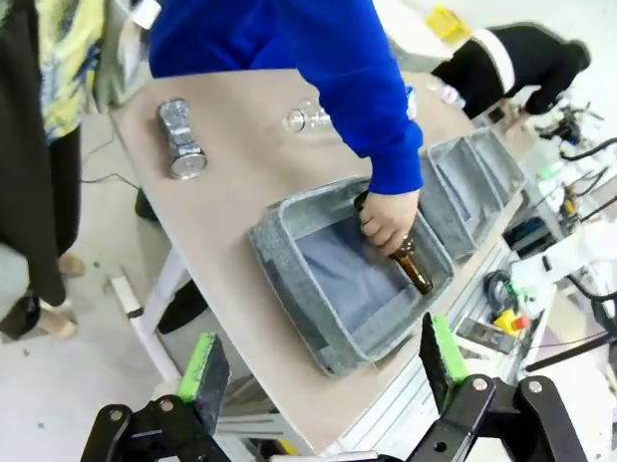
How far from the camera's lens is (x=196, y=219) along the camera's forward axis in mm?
457

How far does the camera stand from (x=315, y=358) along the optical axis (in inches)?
17.64

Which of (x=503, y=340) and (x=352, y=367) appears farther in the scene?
(x=503, y=340)

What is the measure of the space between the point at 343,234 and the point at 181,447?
1.675ft

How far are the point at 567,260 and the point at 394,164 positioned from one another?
2.767 ft

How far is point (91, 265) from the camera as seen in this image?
1152 millimetres

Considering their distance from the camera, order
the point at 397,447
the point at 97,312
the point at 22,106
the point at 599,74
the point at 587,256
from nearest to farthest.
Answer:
the point at 22,106 → the point at 397,447 → the point at 587,256 → the point at 97,312 → the point at 599,74

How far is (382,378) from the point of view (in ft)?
1.62

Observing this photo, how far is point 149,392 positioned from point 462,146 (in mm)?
1211

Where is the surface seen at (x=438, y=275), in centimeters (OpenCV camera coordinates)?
(22.5, 7.6, 60.0)

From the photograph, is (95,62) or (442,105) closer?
(95,62)

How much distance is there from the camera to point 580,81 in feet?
7.69

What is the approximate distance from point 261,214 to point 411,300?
285mm

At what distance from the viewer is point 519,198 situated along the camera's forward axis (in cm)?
116.8

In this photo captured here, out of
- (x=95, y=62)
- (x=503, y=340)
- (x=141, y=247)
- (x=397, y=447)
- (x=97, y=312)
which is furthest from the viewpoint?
(x=141, y=247)

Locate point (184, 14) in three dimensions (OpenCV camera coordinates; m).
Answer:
(-0.230, -0.407, 0.566)

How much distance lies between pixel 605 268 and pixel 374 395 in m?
2.45

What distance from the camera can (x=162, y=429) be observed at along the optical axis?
86 mm

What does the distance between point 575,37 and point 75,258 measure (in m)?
3.82

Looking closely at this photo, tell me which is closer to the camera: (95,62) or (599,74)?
(95,62)

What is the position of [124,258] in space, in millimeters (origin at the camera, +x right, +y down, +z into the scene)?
(-691, 100, 1235)

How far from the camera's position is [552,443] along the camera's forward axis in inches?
2.41

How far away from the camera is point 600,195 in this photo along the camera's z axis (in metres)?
2.12
